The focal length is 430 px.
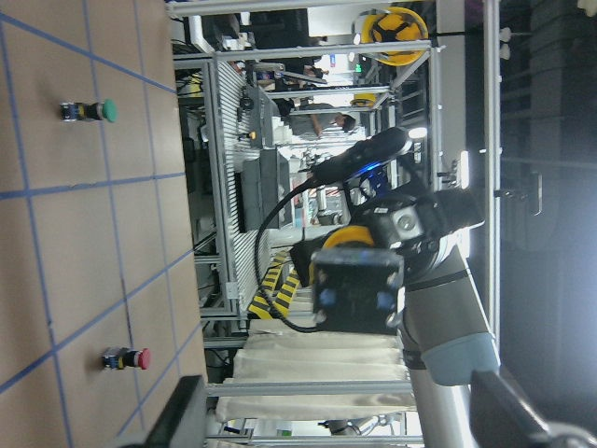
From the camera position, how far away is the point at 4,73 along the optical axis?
1.337 feet

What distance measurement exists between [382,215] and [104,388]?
42.8cm

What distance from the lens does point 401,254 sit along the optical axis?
1.013 ft

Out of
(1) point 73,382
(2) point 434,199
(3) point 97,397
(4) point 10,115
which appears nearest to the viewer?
(2) point 434,199

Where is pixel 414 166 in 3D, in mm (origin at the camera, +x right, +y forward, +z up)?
(84, 320, 44)

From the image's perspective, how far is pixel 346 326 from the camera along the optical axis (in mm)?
260

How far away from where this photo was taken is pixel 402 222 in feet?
1.007

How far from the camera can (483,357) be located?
0.349m

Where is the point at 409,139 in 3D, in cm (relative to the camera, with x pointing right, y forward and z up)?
(7.9, 31.2, 6.2)

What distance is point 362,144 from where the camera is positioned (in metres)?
0.316

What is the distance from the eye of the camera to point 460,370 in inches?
13.81

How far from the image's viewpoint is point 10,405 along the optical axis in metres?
0.417

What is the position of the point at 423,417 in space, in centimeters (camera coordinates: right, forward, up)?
(11.8, 41.7, -18.5)

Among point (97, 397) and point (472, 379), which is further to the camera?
point (97, 397)

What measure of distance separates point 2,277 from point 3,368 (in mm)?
87

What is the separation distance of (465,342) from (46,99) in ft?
1.546

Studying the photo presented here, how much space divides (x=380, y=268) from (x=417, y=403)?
0.767ft

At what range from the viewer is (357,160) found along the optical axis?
0.312 meters

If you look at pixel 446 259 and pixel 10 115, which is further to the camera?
pixel 10 115

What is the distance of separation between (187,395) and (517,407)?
3.69 inches

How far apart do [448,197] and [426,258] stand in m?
0.060

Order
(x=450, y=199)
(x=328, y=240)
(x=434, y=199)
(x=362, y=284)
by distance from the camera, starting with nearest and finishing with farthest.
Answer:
(x=362, y=284)
(x=328, y=240)
(x=434, y=199)
(x=450, y=199)

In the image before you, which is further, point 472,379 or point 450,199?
point 450,199
